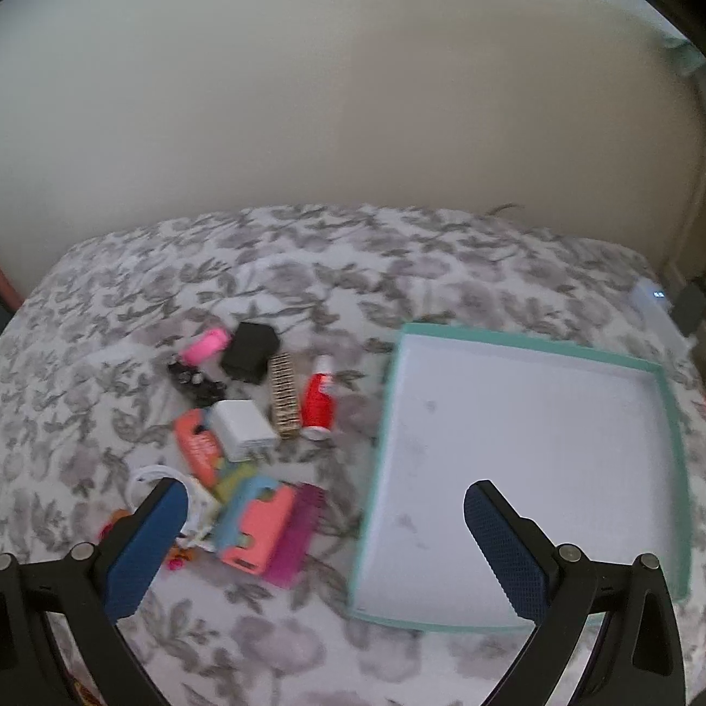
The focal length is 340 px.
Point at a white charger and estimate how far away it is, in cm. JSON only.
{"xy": [243, 428], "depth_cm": 24.2}
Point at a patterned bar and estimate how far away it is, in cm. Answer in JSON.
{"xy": [284, 402], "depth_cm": 27.6}
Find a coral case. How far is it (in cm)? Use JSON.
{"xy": [258, 530], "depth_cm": 21.2}
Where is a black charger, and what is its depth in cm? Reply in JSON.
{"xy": [249, 353], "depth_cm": 29.6}
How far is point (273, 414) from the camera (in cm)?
28.7
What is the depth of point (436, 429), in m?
0.253
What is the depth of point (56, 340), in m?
0.425
